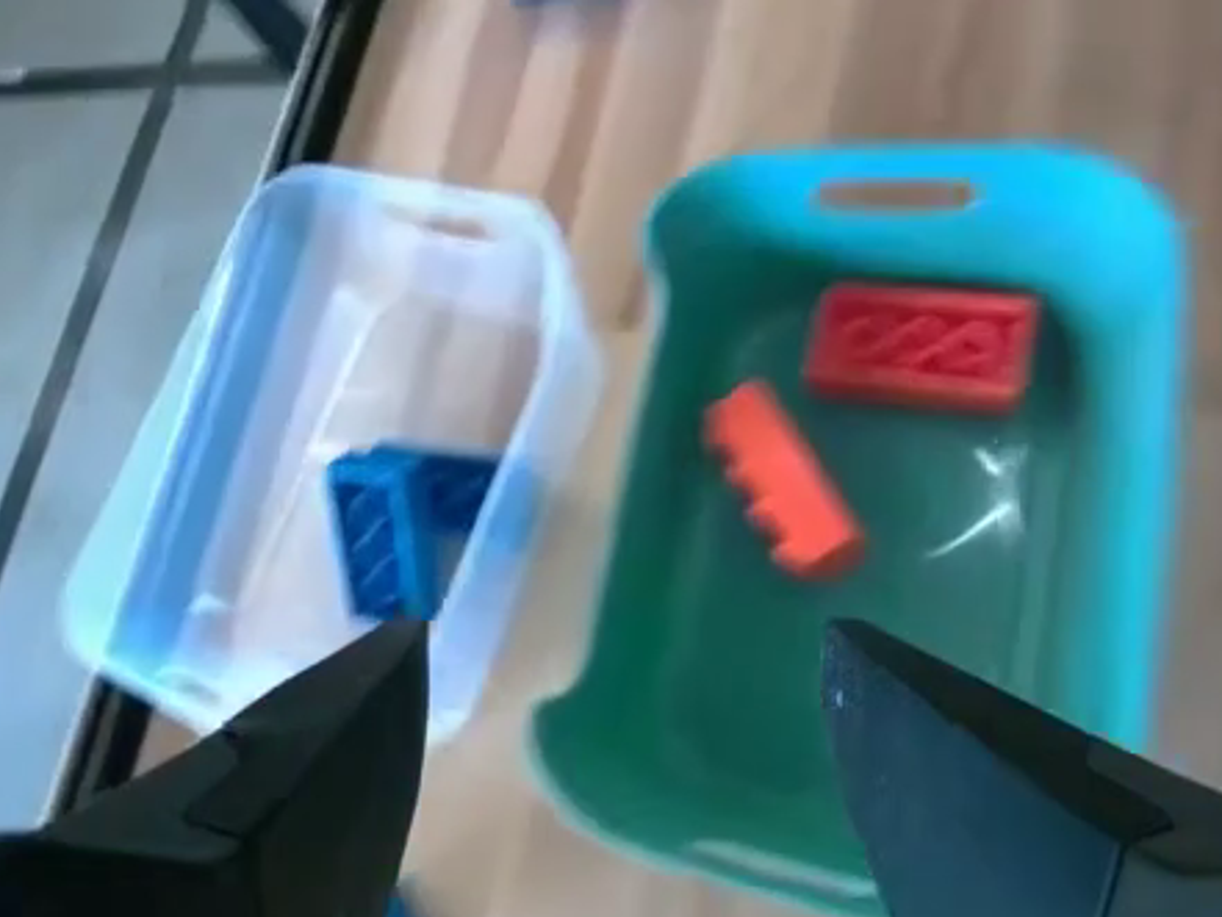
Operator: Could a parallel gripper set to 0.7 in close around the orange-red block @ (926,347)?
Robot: no
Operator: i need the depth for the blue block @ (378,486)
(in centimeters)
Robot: approx. 31.5 cm
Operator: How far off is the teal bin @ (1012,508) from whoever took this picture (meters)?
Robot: approx. 0.285 m
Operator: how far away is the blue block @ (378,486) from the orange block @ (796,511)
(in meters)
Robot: approx. 0.142 m
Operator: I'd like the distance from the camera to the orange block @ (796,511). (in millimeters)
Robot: approx. 281 mm
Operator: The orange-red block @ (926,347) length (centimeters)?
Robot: approx. 6.7 cm
